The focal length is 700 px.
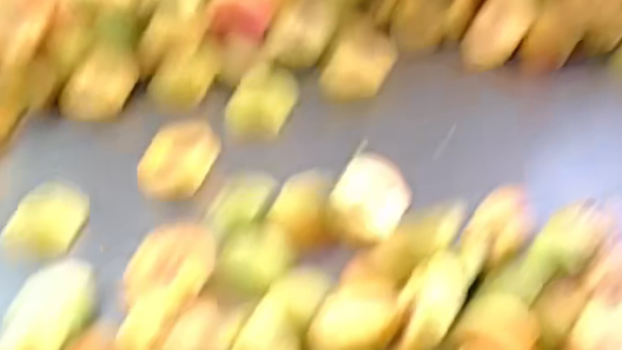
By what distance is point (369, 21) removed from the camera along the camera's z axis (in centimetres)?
74.6

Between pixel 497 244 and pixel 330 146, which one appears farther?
pixel 330 146

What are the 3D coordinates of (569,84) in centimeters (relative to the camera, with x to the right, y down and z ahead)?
(27.7, -9.7, 72.9)

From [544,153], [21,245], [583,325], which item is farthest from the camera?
[544,153]

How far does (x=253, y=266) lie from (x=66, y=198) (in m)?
0.182

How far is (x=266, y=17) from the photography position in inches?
28.95

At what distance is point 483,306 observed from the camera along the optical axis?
0.474 metres

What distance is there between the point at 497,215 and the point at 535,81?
24.4 centimetres

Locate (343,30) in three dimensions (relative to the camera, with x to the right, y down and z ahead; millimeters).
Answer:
(35, -153, 743)

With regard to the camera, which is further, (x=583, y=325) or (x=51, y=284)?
(x=51, y=284)

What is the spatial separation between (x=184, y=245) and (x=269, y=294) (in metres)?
0.083

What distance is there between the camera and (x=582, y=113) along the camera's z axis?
707 millimetres

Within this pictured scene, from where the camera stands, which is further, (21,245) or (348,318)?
(21,245)

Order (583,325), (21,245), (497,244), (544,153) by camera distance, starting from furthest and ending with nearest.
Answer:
1. (544,153)
2. (21,245)
3. (497,244)
4. (583,325)

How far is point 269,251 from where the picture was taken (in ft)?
1.859

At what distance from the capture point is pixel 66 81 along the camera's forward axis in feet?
2.335

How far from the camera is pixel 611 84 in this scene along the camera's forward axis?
2.345ft

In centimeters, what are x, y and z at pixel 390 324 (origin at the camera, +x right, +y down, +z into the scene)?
(5.5, 10.4, 47.7)

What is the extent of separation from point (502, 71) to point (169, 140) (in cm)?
35.0

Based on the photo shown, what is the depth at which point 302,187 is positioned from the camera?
60.3 centimetres

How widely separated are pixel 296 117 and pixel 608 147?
0.316m

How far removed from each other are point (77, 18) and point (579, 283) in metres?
0.546

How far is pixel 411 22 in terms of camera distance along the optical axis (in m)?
0.747
